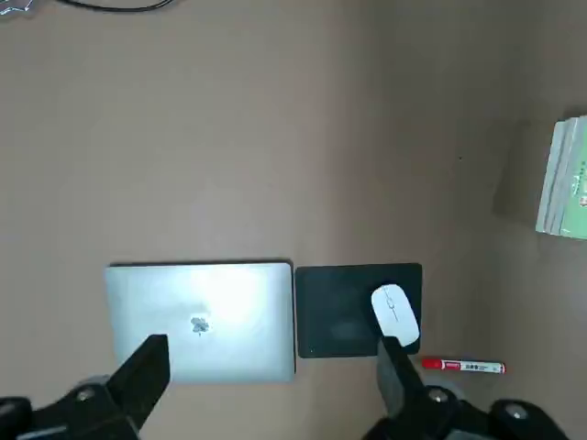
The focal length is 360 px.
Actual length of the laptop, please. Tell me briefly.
That's around 30.4 cm.
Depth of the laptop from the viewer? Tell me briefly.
It's 59.0 cm away.
